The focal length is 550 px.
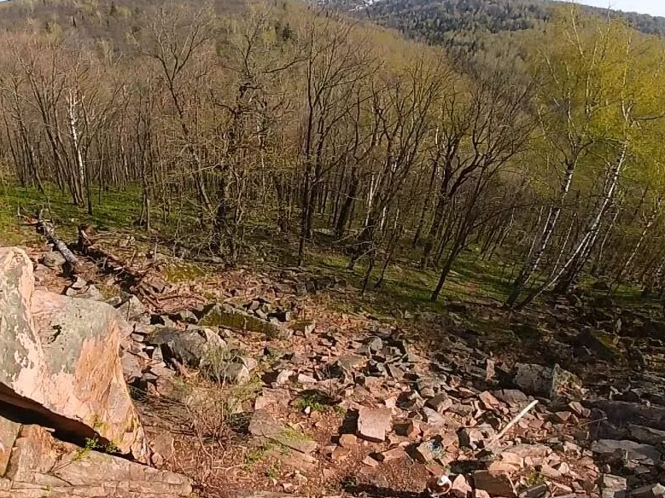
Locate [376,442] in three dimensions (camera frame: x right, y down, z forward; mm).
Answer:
(824, 3768, 10735)

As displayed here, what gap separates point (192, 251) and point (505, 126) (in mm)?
12554

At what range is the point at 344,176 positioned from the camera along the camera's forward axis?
1253 inches

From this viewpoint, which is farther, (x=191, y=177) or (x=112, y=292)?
(x=191, y=177)

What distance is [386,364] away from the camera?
14067 millimetres

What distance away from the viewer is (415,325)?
17.8m

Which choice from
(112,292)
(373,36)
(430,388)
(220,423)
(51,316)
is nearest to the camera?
(51,316)

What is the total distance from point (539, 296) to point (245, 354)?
15241 mm

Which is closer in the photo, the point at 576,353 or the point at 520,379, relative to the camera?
the point at 520,379

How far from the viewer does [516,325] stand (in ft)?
64.3

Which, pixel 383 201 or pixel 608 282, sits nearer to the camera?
pixel 383 201

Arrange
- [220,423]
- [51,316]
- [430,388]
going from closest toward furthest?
[51,316] < [220,423] < [430,388]

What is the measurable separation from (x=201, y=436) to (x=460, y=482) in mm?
4578

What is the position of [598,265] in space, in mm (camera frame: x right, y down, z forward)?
(15312, 1028, 34554)

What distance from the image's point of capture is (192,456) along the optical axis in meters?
9.28

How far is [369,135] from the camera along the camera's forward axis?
2730 centimetres

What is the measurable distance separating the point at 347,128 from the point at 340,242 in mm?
6155

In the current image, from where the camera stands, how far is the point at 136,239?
22.4 m

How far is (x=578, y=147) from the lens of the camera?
18.0 meters

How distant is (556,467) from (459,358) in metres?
5.27

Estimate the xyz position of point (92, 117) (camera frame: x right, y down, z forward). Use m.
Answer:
(-14.33, -7.89, 31.40)

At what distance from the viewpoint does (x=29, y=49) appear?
2984cm

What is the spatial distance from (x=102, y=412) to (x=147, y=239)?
621 inches
